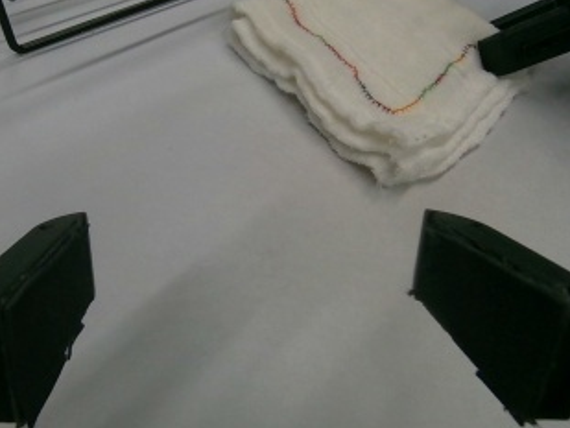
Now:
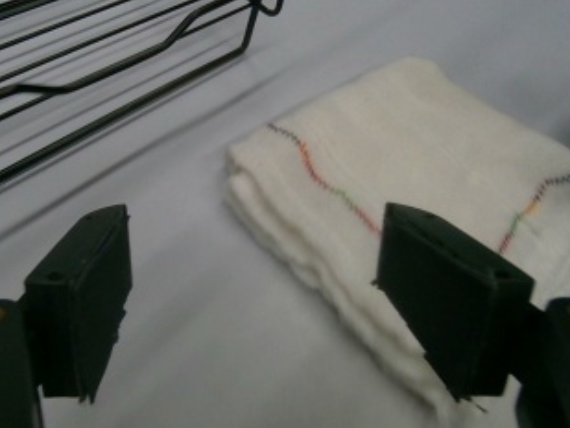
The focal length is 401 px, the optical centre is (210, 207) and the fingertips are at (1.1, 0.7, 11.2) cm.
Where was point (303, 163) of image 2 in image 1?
[291, 15]
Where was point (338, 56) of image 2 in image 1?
out of view
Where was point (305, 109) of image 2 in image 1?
out of view
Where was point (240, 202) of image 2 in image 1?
[240, 39]
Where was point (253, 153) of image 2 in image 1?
[251, 4]
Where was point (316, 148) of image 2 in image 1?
[302, 7]
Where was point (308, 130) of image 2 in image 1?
out of view
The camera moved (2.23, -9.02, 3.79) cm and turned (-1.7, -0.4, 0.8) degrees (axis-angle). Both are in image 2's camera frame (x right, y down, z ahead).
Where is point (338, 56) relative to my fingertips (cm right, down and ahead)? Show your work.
Match in image 1: out of view, so can't triangulate
Estimated depth ≈ 25.7 cm
Right of the camera = (x - centre x) · depth / focal length = (338 - 210) · 25.7 / 401 = 8.2 cm
Down from the camera = (y - centre y) · depth / focal length = (56 - 207) · 25.7 / 401 = -9.7 cm
Offset = (right, down, depth) - fingertips = (8.2, -9.7, 25.7) - (1.1, 0.7, 11.2) = (7.1, -10.4, 14.5) cm
Between the fingers? no
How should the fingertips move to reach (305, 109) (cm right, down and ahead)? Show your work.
Match in image 1: out of view, so can't triangulate
Estimated depth ≈ 20.8 cm
Right of the camera = (x - centre x) · depth / focal length = (305 - 210) · 20.8 / 401 = 4.9 cm
Down from the camera = (y - centre y) · depth / focal length = (109 - 207) · 20.8 / 401 = -5.1 cm
Offset = (right, down, depth) - fingertips = (4.9, -5.1, 20.8) - (1.1, 0.7, 11.2) = (3.8, -5.8, 9.6) cm
Between the fingers? no
